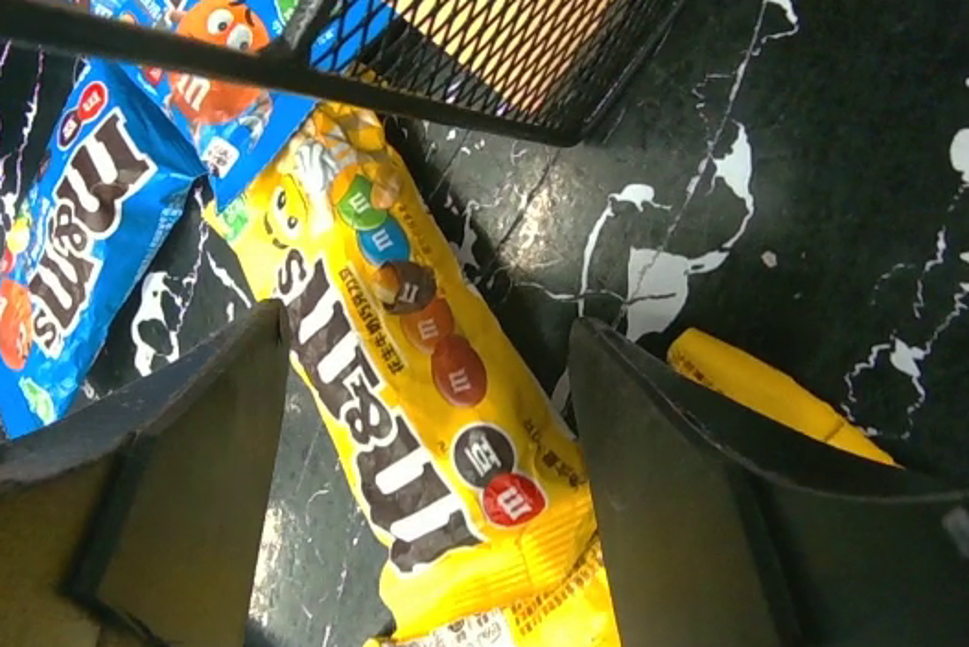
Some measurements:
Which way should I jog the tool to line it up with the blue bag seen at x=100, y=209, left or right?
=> Going by the photo, left.
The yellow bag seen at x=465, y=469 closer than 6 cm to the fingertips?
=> yes
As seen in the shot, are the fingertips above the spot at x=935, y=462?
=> Yes.
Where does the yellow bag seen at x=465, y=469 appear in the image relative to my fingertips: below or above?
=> The yellow bag seen at x=465, y=469 appears below the fingertips in the image.
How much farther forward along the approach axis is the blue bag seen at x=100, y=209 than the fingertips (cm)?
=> Looks like 5.7 cm.
